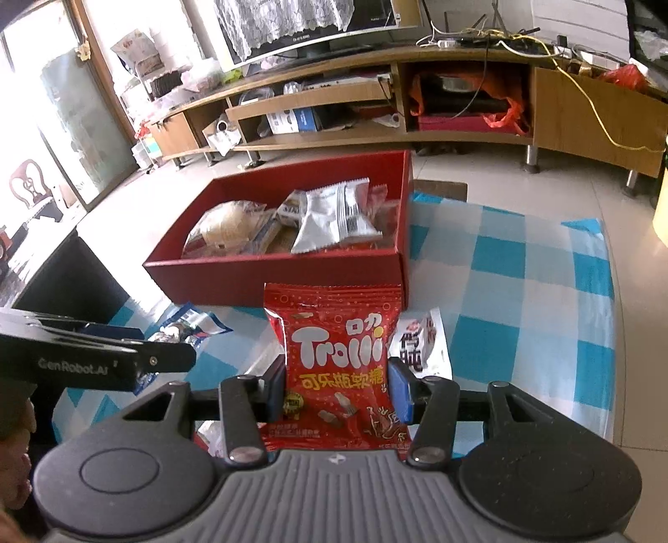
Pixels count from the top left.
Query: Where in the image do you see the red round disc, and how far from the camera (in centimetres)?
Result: No red round disc in view
Query: Which is nearest the camera out of the spot at (449, 122) and the red Trolli candy bag?
Result: The red Trolli candy bag
Query: how far between the spot at (261, 98) and the spot at (276, 324)
A rough figure will do.
Result: 114 cm
